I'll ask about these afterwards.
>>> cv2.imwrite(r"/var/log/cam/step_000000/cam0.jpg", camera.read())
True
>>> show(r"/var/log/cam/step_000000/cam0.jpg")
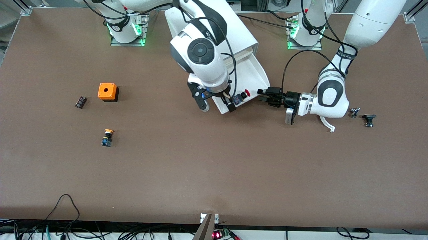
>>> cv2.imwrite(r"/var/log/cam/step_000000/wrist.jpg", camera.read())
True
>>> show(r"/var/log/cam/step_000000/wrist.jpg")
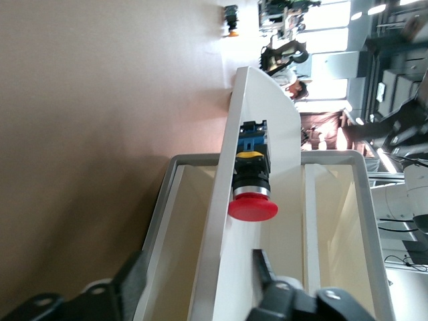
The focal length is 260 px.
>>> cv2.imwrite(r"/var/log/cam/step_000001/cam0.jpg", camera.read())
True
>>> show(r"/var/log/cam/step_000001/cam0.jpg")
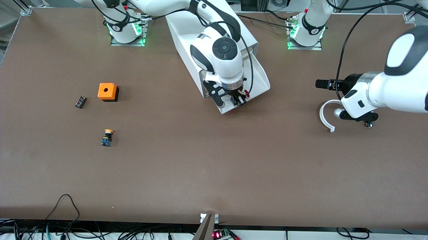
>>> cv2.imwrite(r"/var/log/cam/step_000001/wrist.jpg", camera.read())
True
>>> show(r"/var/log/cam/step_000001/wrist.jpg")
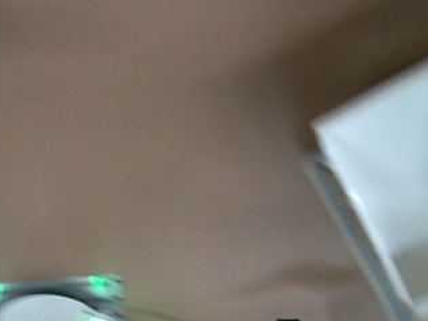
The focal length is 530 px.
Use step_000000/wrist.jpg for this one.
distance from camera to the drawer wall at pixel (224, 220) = 180 millimetres.
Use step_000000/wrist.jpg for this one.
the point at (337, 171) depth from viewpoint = 376 millimetres.
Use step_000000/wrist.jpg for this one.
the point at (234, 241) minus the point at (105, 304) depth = 147 millimetres.
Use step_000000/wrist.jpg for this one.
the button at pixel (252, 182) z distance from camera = 209 millimetres.
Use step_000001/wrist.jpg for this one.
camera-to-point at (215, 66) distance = 531 millimetres.
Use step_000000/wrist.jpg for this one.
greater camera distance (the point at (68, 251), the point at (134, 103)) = The point at (134, 103).
